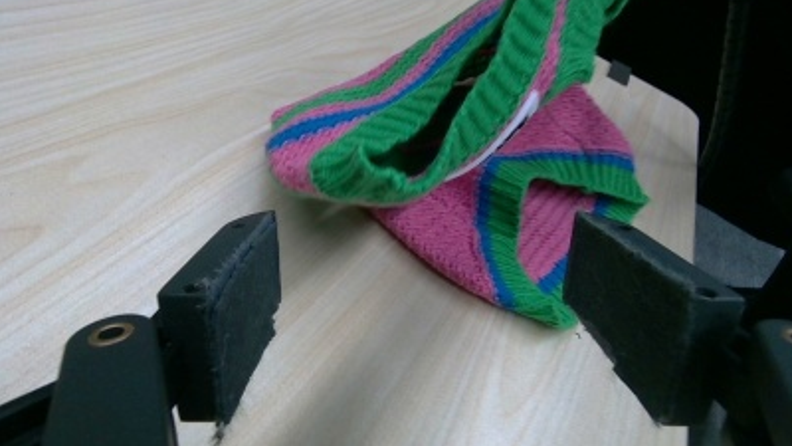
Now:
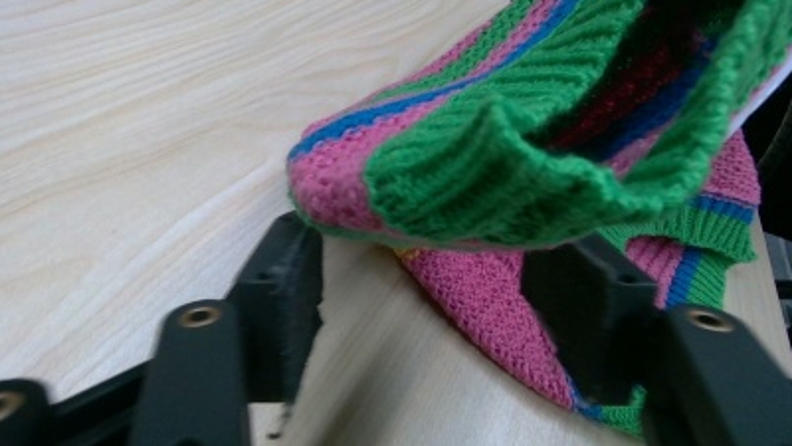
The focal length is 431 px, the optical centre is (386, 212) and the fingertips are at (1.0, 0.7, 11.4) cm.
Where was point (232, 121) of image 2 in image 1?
[252, 88]
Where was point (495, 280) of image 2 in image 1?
[434, 212]
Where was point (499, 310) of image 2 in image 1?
[438, 231]
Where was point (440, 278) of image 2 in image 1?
[391, 209]
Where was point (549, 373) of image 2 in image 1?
[476, 272]
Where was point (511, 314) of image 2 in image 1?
[447, 234]
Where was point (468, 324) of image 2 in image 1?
[414, 239]
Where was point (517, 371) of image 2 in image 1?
[452, 271]
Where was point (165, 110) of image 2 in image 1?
[200, 76]
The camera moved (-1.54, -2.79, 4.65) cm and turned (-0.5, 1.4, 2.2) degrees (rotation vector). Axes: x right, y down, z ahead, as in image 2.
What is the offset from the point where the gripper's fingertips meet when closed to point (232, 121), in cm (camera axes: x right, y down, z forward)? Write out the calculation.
In image 1: (252, 88)
Lens distortion: small
Corrected for the turn = (252, 88) rotated by (0.5, -1.4, -2.2) degrees = (235, 88)
Shift in y = 88 - 121 = -33 px
Pixels from centre = 88 - 212 = -124 px
Depth = (focal length * move down - pixels from centre * move ahead) / shift = (431 * (-2.79) - (-124) * 4.65) / (-33) = (-1202.49 - (-576.6)) / (-33) = -625.89 / (-33) = 19.0 cm
Right of the camera = (x - centre x) * depth / focal length = (232 - 386) * 19.0 / 431 = -6.8 cm
Down from the camera = (y - centre y) * depth / focal length = (121 - 212) * 19.0 / 431 = -4.0 cm
Offset = (right, down, depth) - fingertips = (-6.8, -4.0, 19.0) - (1.0, 0.7, 11.4) = (-7.8, -4.7, 7.6) cm
Would the fingertips close on that exact spot? no
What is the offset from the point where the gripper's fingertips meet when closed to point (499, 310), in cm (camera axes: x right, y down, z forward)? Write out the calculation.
In image 1: (438, 231)
Lens distortion: small
Corrected for the turn = (438, 231) rotated by (0.5, -1.4, -2.2) degrees = (428, 225)
Shift in y = 225 - 310 = -85 px
Pixels from centre = 225 - 212 = 13 px
Depth = (focal length * move down - pixels from centre * move ahead) / shift = (431 * (-2.79) - 13 * 4.65) / (-85) = (-1202.49 - 60.45) / (-85) = -1262.94 / (-85) = 14.9 cm
Right of the camera = (x - centre x) * depth / focal length = (499 - 386) * 14.9 / 431 = 3.9 cm
Down from the camera = (y - centre y) * depth / focal length = (310 - 212) * 14.9 / 431 = 3.4 cm
Offset = (right, down, depth) - fingertips = (3.9, 3.4, 14.9) - (1.0, 0.7, 11.4) = (2.9, 2.7, 3.5) cm
Would the fingertips close on that exact spot? no
